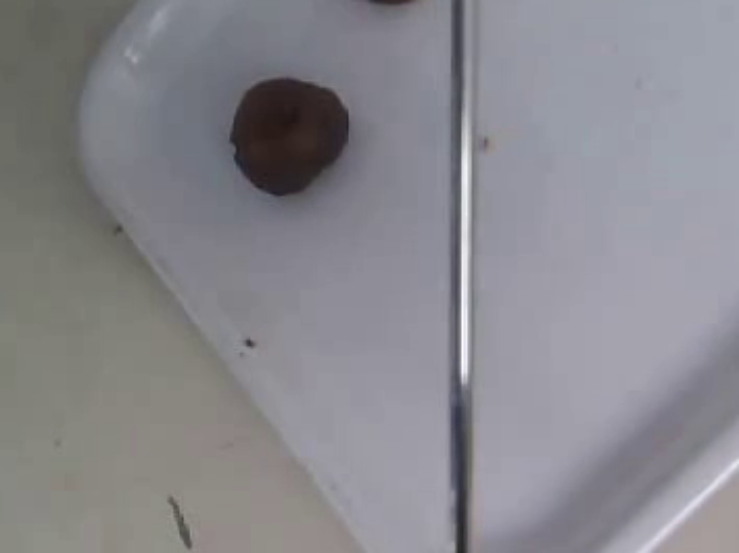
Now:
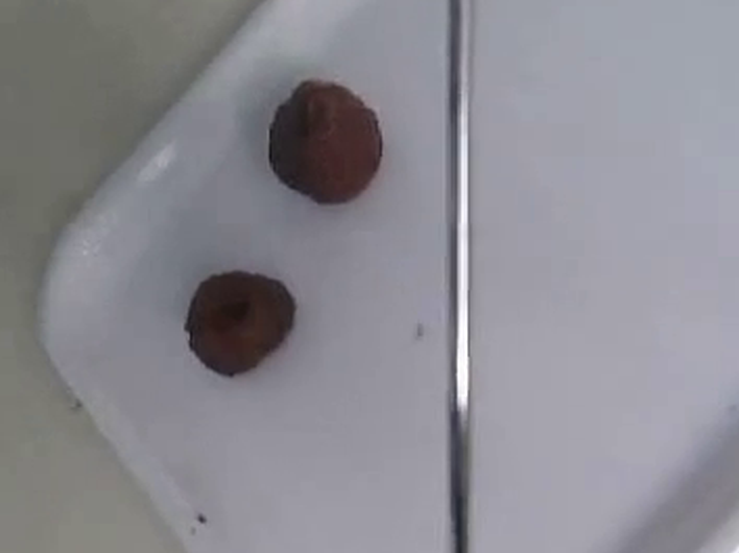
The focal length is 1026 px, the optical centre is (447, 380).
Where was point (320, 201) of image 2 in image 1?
[377, 1]
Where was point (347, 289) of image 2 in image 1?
[406, 98]
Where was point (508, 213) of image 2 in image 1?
[587, 7]
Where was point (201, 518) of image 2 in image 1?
[249, 343]
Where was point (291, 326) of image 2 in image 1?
[343, 142]
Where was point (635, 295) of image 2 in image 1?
[731, 94]
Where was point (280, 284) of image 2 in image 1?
[333, 94]
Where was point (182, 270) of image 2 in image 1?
[227, 82]
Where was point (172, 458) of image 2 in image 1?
[218, 282]
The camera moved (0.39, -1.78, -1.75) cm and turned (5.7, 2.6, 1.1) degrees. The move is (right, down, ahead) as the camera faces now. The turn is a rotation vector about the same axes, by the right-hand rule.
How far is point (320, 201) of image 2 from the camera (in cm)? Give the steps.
Same point in image 1: (377, 1)
Lens distortion: small
Without the rotation = (377, 1) rotated by (-5.7, -2.6, -1.1) degrees = (327, 114)
Parallax in y = 114 - 201 = -87 px
Pixels from centre = 114 - 380 = -266 px
Depth = (focal length · move down - pixels from centre · move ahead) / parallax = (1026 · (-1.78) - (-266) · (-1.75)) / (-87) = (-1826.28 - 465.5) / (-87) = -2291.78 / (-87) = 26.3 cm
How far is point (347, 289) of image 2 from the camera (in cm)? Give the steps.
Same point in image 1: (406, 98)
Lens distortion: small
Without the rotation = (406, 98) rotated by (-5.7, -2.6, -1.1) degrees = (356, 206)
Parallax in y = 206 - 289 = -83 px
Pixels from centre = 206 - 380 = -174 px
Depth = (focal length · move down - pixels from centre · move ahead) / parallax = (1026 · (-1.78) - (-174) · (-1.75)) / (-83) = (-1826.28 - 304.5) / (-83) = -2130.78 / (-83) = 25.7 cm
